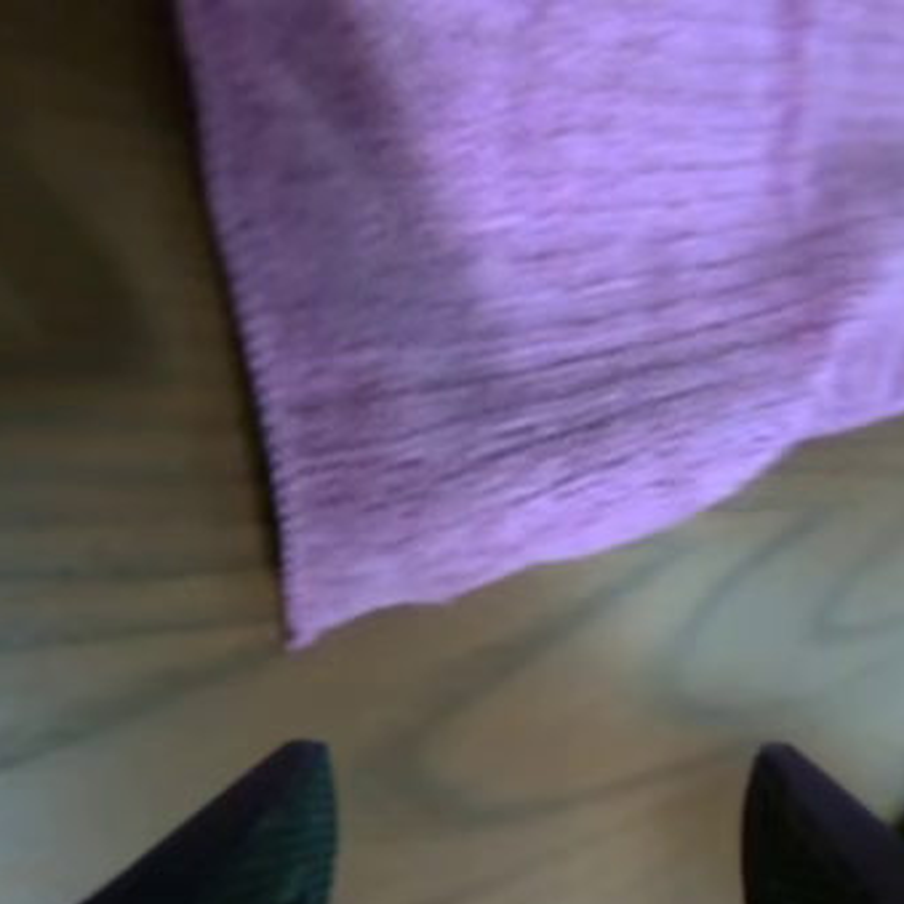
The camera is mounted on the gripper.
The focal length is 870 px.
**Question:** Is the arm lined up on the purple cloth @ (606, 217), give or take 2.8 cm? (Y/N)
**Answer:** N

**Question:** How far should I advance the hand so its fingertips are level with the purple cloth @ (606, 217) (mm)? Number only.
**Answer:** 119

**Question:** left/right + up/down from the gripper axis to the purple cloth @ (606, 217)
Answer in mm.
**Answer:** right: 16, up: 42

